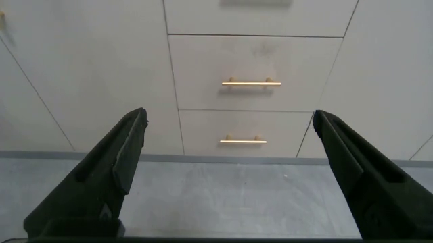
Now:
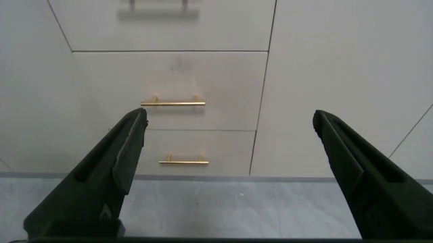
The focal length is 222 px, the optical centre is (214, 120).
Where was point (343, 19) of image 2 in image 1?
[416, 9]
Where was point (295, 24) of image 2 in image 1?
[372, 14]
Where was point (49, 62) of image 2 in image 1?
[145, 44]
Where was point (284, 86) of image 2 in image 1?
[349, 70]
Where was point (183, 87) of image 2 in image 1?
[260, 70]
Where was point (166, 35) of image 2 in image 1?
[259, 21]
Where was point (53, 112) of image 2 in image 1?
[131, 92]
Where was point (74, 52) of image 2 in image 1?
[169, 35]
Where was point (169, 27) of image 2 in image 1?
[264, 14]
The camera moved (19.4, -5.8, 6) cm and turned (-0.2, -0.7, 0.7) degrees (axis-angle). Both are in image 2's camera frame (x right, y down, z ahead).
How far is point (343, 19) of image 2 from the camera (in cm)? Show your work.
Same point in image 1: (416, 9)
Lens distortion: small
Without the rotation = (416, 9) rotated by (0.2, 0.7, -0.7) degrees = (420, 4)
Shift in x = 420 - 343 = 77 px
Pixels from centre = 420 - 214 = 206 px
Depth = (focal length * move right - pixels from centre * move ahead) / shift = (222 * 19.4 - 206 * 6) / 77 = (4306.8 - 1236) / 77 = 3070.8 / 77 = 39.9 cm
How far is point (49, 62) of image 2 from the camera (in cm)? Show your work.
Same point in image 1: (145, 44)
Lens distortion: small
Without the rotation = (145, 44) rotated by (0.2, 0.7, -0.7) degrees = (147, 44)
Shift in x = 147 - 49 = 98 px
Pixels from centre = 147 - 214 = -67 px
Depth = (focal length * move right - pixels from centre * move ahead) / shift = (222 * 19.4 - (-67) * 6) / 98 = (4306.8 - (-402)) / 98 = 4708.8 / 98 = 48.0 cm
